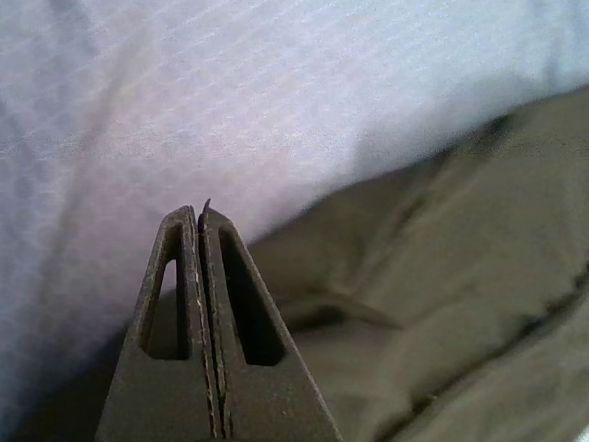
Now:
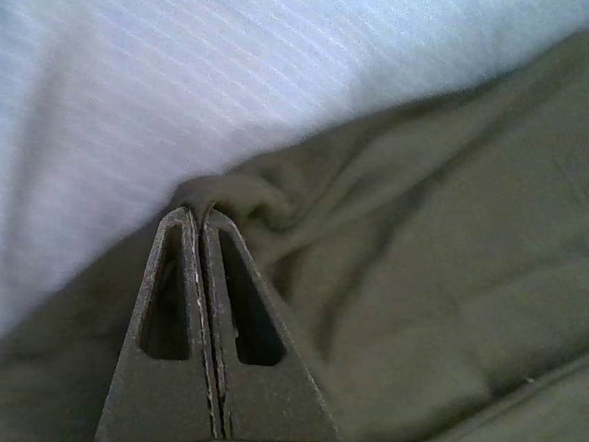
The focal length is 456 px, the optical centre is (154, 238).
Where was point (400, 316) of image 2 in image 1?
[378, 345]
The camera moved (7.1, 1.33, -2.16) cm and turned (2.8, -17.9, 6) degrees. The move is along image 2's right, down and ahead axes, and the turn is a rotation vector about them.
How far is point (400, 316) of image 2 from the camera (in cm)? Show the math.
In image 1: (378, 345)
Lens distortion: small
Without the rotation = (378, 345) rotated by (-2.8, 17.9, -6) degrees = (616, 360)
Parallax in x = 616 − 400 = 216 px
Pixels from centre = 616 − 154 = 462 px
Depth = (focal length × move right − pixels from centre × move ahead) ÷ parallax = (456 × 7.1 − 462 × (-2.16)) ÷ 216 = (3237.6 − (-997.92)) ÷ 216 = 4235.52 ÷ 216 = 19.6 cm
